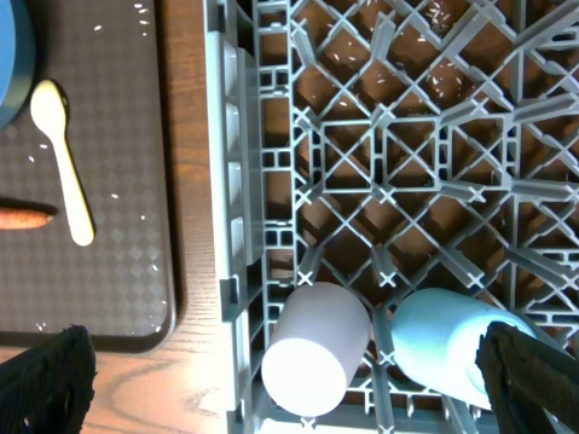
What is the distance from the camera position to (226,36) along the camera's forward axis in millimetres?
257

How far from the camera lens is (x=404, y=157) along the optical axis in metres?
0.317

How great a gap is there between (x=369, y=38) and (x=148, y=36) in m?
0.193

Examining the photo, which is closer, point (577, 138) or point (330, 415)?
point (577, 138)

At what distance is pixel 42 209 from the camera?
1.256 feet

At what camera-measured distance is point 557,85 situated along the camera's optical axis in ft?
0.961

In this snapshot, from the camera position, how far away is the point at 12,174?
1.255 feet

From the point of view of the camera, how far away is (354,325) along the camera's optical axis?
0.292 m

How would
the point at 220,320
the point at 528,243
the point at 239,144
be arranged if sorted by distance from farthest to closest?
the point at 528,243, the point at 239,144, the point at 220,320

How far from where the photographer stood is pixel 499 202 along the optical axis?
12.14 inches

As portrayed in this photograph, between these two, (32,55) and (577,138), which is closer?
(577,138)

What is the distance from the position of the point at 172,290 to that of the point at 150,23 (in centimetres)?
24.3

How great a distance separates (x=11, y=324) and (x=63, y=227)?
12.9 centimetres

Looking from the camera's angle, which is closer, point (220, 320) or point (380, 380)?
point (220, 320)

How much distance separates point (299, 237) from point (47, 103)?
267 millimetres

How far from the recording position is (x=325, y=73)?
1.032 feet

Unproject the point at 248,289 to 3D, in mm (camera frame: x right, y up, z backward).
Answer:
(-34, -60, -326)

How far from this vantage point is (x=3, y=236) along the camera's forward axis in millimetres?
394

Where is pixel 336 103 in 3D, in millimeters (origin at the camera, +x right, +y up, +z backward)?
(39, 93, -322)

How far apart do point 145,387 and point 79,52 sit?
1.092ft

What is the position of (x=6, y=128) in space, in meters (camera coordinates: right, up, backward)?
(-0.280, 0.087, -0.377)

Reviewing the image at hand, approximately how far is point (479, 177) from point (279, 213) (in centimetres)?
16.5

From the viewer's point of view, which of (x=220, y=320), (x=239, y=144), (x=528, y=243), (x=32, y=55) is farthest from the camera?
(x=32, y=55)
